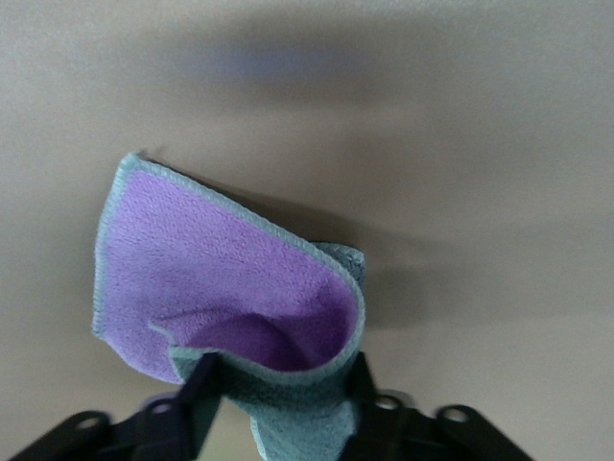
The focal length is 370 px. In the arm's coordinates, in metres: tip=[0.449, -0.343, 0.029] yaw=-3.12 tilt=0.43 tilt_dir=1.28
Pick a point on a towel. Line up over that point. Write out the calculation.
Towel: at (199, 276)
Where the gripper would land: (284, 367)
Error right in the image: about -0.044 m
Error up in the image: about 0.029 m
Image right, in the arm's axes = (cos(yaw), sin(yaw)) = (cos(-3.12), sin(-3.12)) = (-1.000, -0.022)
Image up, in the arm's axes = (-sin(yaw), cos(yaw)) = (0.022, -1.000)
Move = error right * image right + error up * image up = -0.044 * (-1.000, -0.022) + 0.029 * (0.022, -1.000) = (0.045, -0.028) m
Goal = tip + move = (0.449, -0.343) + (0.045, -0.028) = (0.494, -0.371) m
Length of the move = sqrt(0.045^2 + (-0.028)^2) = 0.053 m
Already lined up (within 0.02 m)? 0.053 >= 0.02, so no
